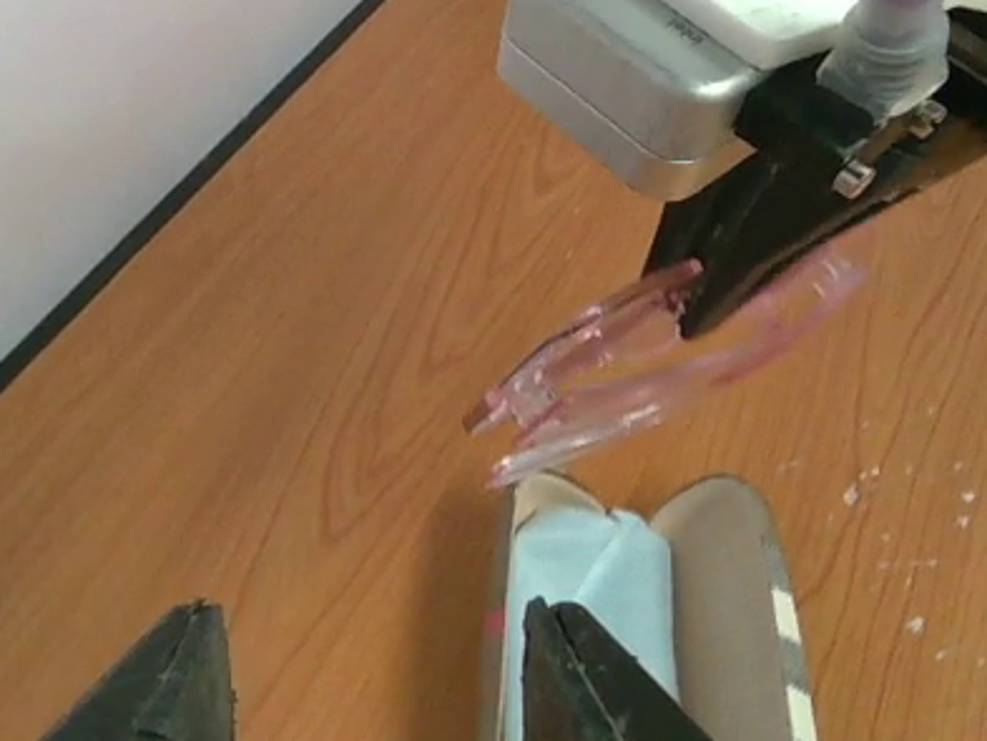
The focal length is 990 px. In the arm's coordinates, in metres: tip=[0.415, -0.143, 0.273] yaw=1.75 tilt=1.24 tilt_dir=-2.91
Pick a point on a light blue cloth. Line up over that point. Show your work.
Light blue cloth: at (601, 561)
Spot straight below the gripper: below the image
Offset right in the image ~ 0.047 m
Offset up in the image ~ 0.152 m
Image right, in the arm's axes = (cos(yaw), sin(yaw)) = (cos(1.75), sin(1.75)) = (-0.178, 0.984)
Image up, in the arm's axes = (-sin(yaw), cos(yaw)) = (-0.984, -0.178)
Move = offset right * image right + offset up * image up = 0.047 * (-0.178, 0.984) + 0.152 * (-0.984, -0.178) = (-0.158, 0.019) m
Goal = tip + move = (0.415, -0.143) + (-0.158, 0.019) = (0.257, -0.124) m
Length of the move = sqrt((-0.158)**2 + 0.019**2) = 0.159 m
Lined up before the move (within 0.02 m)? 0.159 >= 0.02, so no
